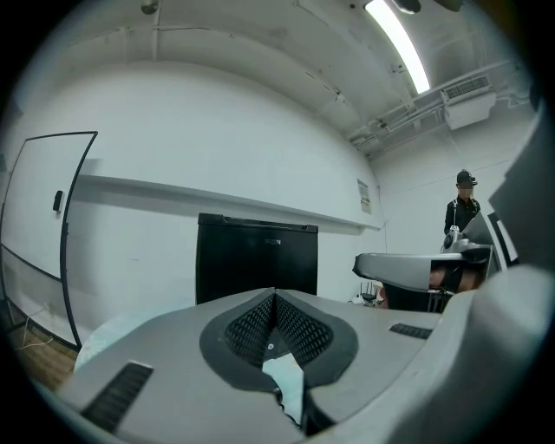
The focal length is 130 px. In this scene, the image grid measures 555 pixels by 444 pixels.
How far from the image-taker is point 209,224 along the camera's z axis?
30.7 centimetres

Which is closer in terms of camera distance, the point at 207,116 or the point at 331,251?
the point at 207,116

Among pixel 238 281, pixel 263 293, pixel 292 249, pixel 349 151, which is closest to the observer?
pixel 263 293

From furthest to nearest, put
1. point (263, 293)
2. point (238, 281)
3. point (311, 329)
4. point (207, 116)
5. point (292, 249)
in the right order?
point (207, 116), point (292, 249), point (238, 281), point (263, 293), point (311, 329)

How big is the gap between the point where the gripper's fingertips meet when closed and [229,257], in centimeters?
24.7

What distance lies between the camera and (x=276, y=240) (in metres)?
0.39

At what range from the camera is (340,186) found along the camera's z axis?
1.54m

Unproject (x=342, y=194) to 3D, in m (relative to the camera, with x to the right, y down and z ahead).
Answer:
(0.833, -0.348, 1.532)

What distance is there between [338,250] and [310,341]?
66.55 inches

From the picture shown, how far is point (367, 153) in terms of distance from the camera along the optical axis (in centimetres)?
227.7

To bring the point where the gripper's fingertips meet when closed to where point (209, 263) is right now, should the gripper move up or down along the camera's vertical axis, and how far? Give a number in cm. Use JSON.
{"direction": "down", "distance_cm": 4.8}

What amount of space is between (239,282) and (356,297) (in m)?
2.06

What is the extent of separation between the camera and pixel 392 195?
2.03 metres

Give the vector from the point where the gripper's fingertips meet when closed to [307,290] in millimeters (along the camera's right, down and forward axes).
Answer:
(99, 190, 314)

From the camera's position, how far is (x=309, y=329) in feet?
0.21

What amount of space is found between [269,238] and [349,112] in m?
2.31

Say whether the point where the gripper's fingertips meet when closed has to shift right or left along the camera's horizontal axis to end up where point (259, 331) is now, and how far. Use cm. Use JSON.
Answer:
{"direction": "left", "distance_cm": 2.1}

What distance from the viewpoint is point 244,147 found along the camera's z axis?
941 mm

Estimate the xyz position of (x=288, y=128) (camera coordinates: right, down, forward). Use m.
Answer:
(0.122, -1.009, 1.233)

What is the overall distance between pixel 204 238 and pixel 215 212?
2.178 feet

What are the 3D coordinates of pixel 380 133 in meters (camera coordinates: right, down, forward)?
(1.808, -1.564, 1.669)

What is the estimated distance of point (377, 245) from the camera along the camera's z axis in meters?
2.09

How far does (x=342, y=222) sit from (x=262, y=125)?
4.715 ft

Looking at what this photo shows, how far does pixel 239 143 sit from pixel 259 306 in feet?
3.69

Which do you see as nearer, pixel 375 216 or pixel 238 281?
pixel 238 281

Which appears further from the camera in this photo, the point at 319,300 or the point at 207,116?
the point at 207,116

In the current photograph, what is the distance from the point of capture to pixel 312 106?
4.806ft
